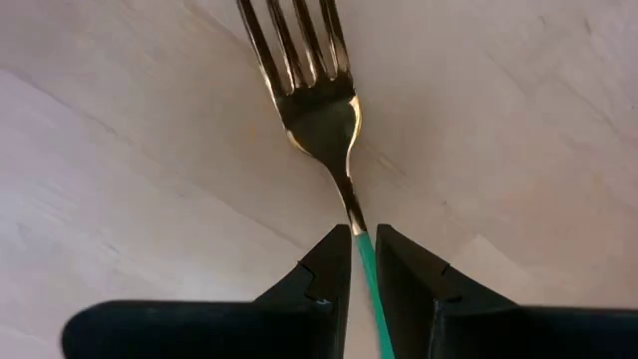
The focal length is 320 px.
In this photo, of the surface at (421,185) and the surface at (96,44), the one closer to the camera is the surface at (96,44).
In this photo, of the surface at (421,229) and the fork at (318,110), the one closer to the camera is the fork at (318,110).
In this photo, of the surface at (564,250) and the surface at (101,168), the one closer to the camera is the surface at (101,168).
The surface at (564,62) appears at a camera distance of 106 millimeters.
